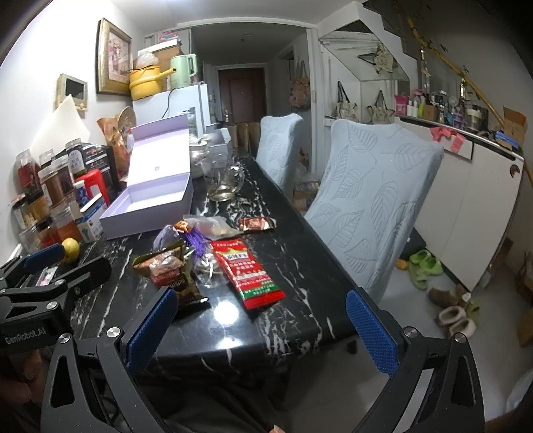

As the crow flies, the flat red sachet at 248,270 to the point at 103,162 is 63.4cm.
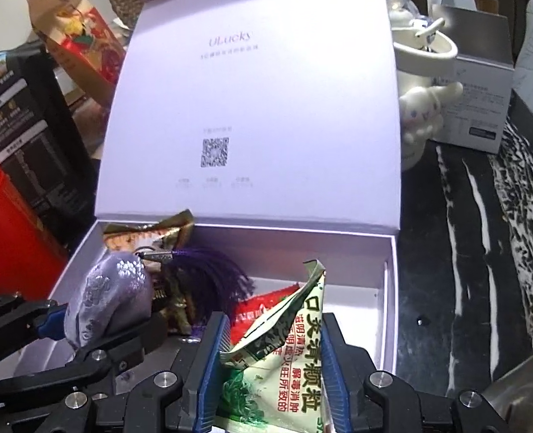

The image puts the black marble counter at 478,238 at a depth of 20.2cm.
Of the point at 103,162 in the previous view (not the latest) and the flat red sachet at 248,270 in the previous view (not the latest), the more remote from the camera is the point at 103,162 in the previous view (not the latest).
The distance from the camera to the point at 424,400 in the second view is 6.5cm.
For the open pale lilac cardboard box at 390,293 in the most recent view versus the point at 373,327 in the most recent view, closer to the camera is the open pale lilac cardboard box at 390,293 in the most recent view.
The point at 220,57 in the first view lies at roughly 253.2cm from the camera.
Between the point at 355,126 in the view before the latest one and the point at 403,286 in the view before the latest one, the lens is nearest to the point at 355,126 in the view before the latest one.
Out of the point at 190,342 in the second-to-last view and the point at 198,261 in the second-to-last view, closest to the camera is the point at 190,342 in the second-to-last view.
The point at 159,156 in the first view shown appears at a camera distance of 59.7cm.
